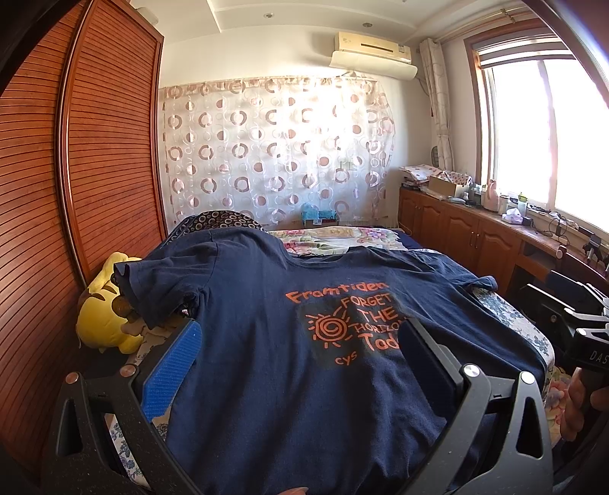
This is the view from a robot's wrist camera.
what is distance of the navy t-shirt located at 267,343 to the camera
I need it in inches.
11.0in or so.

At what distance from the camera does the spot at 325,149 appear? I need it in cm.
Maybe 190.6cm.

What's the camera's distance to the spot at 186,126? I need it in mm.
The camera is 1665mm from the spot at 186,126.

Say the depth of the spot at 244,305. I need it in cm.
Maybe 32.5cm.

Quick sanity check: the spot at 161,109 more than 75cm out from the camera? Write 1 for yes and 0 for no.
1

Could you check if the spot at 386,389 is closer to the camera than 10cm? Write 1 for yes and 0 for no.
0

